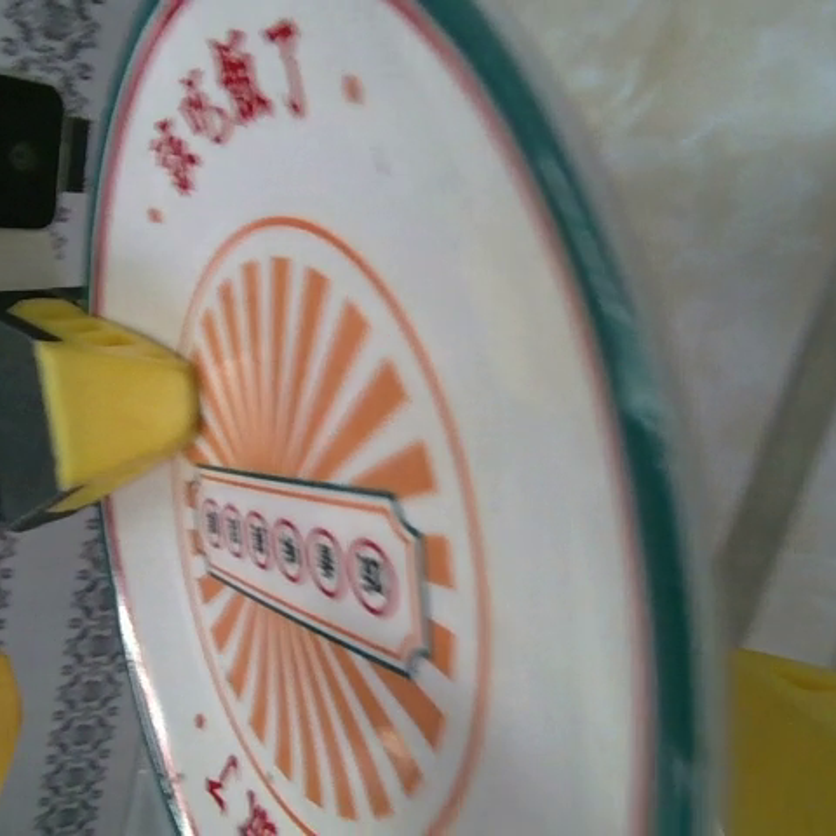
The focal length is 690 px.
In the pointing direction, the distance still to close between the jaws and the round plate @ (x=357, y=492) is 18 mm.
Centering the claw on the round plate means moving it 1 mm right and 19 mm up.
